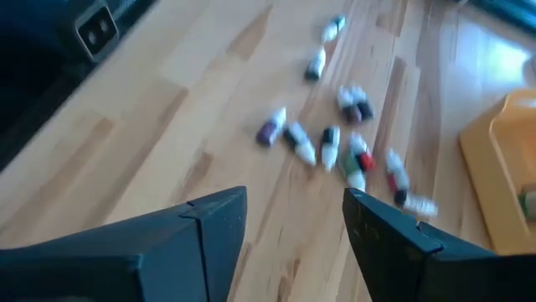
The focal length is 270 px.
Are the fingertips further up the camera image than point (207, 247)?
Yes
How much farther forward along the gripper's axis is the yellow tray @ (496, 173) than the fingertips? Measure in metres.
0.176 m
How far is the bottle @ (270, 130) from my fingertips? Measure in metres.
0.180 m
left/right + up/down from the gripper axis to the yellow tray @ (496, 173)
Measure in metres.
Right: 0.238 m, down: 0.071 m
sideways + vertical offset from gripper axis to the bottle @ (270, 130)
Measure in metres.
Left: 0.013 m, down: 0.023 m
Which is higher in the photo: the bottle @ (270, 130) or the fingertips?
The bottle @ (270, 130)
